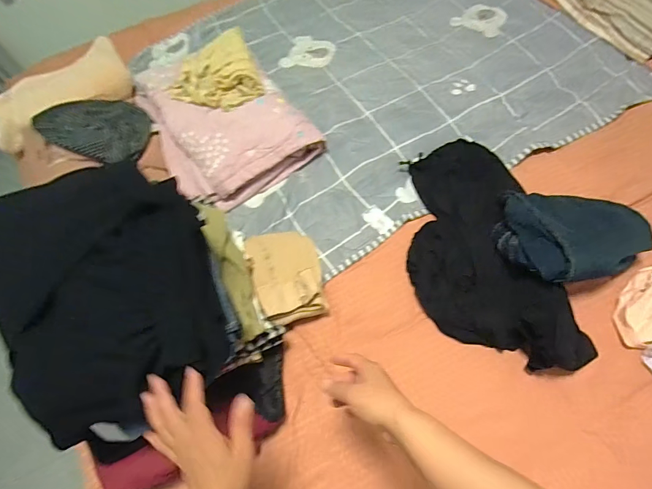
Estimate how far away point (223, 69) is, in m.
0.865
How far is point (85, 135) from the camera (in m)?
0.780
